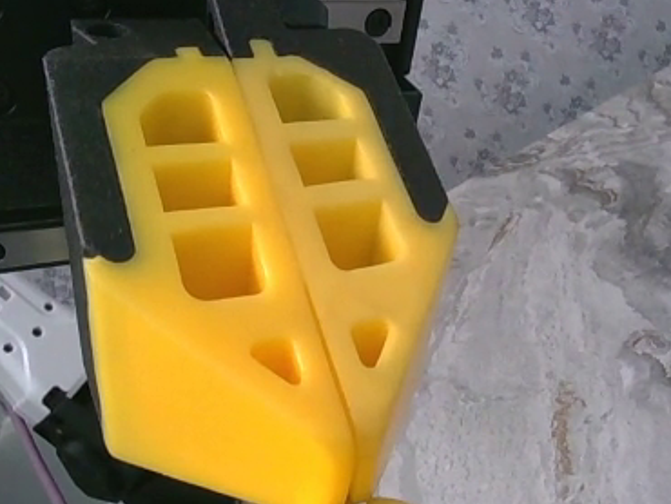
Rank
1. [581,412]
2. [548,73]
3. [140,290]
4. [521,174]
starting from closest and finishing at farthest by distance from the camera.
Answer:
[140,290], [581,412], [521,174], [548,73]

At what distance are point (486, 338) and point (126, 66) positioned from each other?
444 mm

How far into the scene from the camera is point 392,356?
0.083 m

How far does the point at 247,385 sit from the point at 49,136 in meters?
0.064

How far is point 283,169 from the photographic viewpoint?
92 millimetres

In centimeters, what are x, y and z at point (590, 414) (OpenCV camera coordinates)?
(15.1, 9.6, 41.5)

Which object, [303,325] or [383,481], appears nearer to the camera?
[303,325]

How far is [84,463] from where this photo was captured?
43.3 centimetres

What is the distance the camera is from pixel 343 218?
0.303 ft

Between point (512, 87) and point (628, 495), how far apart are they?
483 millimetres

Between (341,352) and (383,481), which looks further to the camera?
(383,481)

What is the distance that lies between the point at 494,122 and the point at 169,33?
682 mm

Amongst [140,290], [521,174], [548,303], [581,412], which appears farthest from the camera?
[521,174]

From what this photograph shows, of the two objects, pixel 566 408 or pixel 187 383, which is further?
pixel 566 408

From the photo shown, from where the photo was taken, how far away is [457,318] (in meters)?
0.544

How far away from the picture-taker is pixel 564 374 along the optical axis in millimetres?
449

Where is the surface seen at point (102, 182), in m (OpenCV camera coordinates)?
(-0.028, -0.008, 0.086)

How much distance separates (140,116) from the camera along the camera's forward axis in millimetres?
93

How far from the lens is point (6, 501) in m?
0.648

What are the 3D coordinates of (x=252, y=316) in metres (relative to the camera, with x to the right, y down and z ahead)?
(-0.010, 0.007, 0.082)

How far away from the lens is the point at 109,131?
0.296 ft

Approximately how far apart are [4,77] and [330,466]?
78mm

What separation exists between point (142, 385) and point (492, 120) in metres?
0.712
